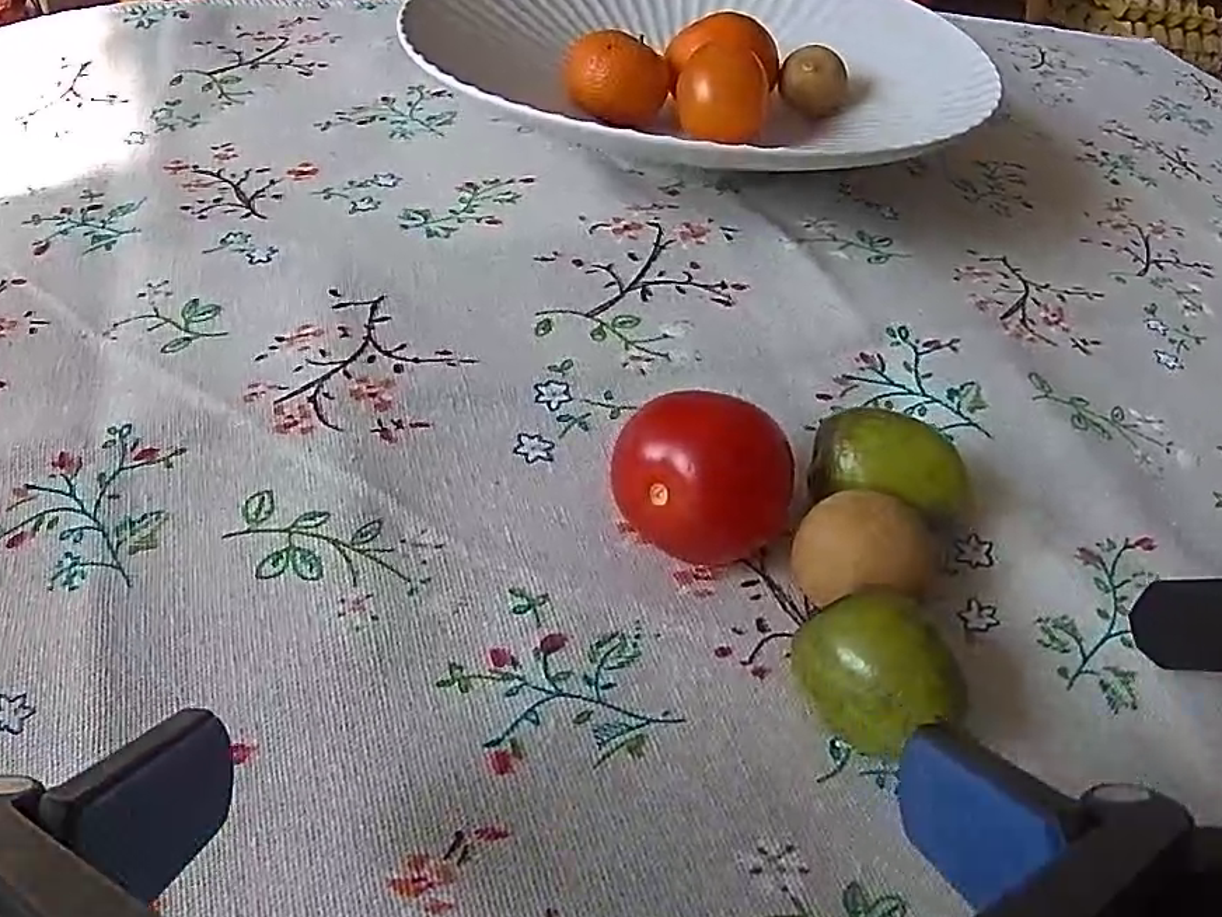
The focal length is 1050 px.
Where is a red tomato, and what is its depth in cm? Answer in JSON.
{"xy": [704, 466], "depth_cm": 19.6}
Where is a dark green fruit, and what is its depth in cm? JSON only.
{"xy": [875, 668], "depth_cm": 16.8}
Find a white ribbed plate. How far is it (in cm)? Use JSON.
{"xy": [485, 28], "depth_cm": 35.6}
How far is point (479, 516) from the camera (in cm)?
21.7
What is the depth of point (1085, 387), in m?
0.27
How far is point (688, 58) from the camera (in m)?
0.32
